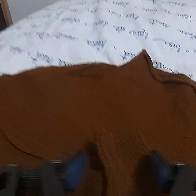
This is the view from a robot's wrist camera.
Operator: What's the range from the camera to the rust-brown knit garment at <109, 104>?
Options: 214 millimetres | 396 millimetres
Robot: 214 millimetres
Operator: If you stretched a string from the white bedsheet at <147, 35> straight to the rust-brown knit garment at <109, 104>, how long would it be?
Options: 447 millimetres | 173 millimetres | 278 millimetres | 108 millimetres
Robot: 173 millimetres
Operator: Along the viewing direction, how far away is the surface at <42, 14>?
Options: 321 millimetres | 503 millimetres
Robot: 503 millimetres
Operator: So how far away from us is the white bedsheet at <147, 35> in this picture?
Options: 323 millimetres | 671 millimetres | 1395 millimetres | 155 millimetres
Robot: 323 millimetres
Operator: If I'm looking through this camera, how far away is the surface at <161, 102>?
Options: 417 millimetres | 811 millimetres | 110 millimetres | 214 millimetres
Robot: 214 millimetres
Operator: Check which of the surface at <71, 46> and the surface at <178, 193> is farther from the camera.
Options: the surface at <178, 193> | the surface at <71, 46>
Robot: the surface at <71, 46>
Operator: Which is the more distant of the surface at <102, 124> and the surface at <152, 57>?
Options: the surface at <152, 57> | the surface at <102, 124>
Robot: the surface at <152, 57>
